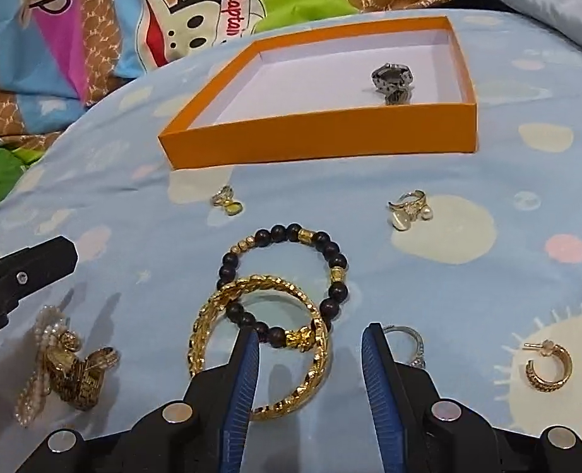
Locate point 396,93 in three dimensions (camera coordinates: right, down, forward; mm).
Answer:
(74, -102, 258)

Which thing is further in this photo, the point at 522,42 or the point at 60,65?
the point at 60,65

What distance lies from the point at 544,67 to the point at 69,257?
1.218ft

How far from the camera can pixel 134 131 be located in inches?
14.86

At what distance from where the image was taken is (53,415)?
0.153 meters

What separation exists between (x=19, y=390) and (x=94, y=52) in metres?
0.637

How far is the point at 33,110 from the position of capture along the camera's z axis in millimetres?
579

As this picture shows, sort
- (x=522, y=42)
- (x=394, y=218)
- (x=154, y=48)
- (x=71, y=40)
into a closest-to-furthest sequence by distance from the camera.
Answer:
1. (x=394, y=218)
2. (x=522, y=42)
3. (x=154, y=48)
4. (x=71, y=40)

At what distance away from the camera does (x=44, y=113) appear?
592 millimetres

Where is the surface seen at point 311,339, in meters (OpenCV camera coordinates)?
(0.008, 0.040, 0.147)

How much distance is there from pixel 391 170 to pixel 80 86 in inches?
25.92

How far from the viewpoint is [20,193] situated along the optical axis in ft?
1.234

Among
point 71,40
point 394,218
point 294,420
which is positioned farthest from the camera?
point 71,40

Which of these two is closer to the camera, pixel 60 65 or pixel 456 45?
pixel 456 45

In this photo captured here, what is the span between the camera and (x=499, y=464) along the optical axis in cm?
5.7

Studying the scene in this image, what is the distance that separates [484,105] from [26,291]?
0.288 m

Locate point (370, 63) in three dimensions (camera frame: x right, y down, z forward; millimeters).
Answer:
(73, -163, 337)

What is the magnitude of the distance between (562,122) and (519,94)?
47mm

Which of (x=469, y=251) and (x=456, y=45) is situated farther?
(x=456, y=45)

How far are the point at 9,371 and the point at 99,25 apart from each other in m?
0.667

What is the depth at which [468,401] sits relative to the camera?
114 millimetres

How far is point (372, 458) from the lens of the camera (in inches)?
4.34

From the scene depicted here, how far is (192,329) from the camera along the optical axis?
17.1cm
